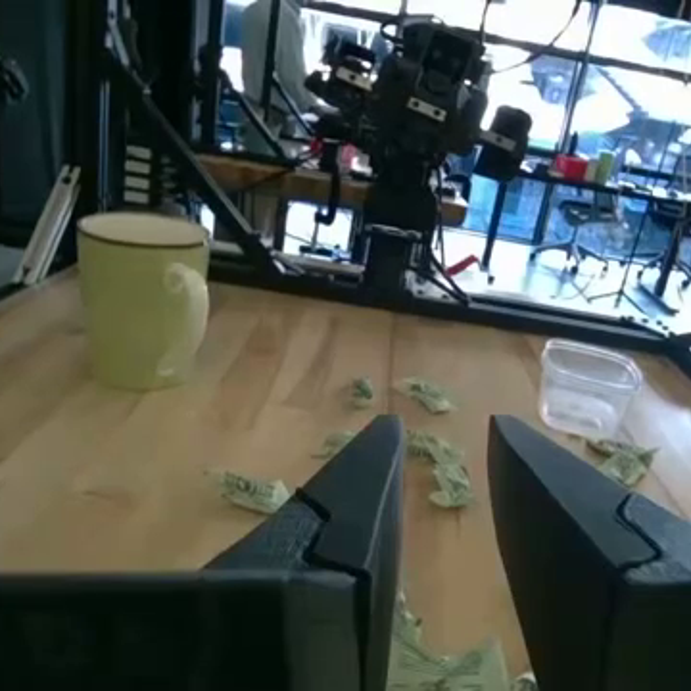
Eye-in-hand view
| estimated depth of the squarish container @ [592, 377] | 533 millimetres. |
| the squarish container @ [592, 377] width estimate | 74 millimetres. |
